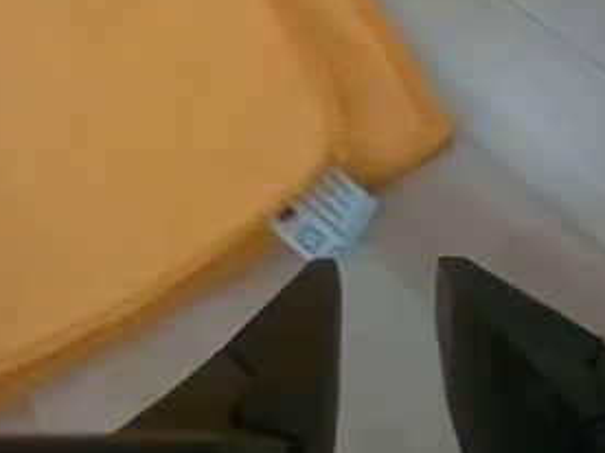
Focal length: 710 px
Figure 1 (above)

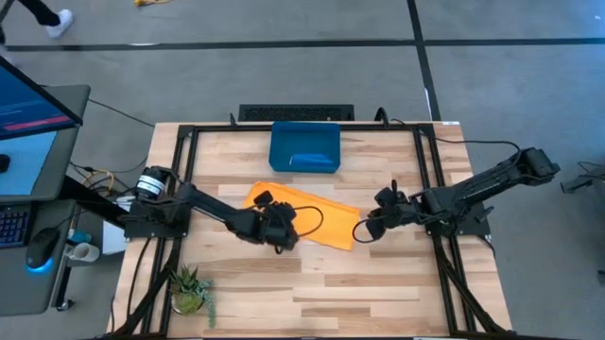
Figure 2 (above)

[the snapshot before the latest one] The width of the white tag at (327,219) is 0.8 inches.
